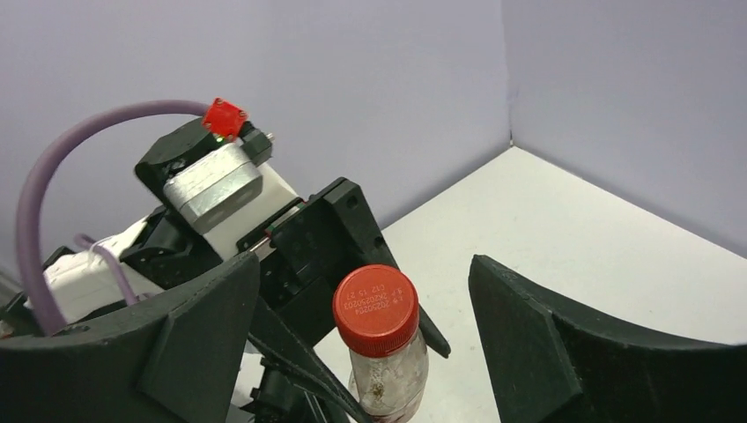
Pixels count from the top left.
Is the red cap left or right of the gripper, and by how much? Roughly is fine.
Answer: Roughly 5 millimetres right.
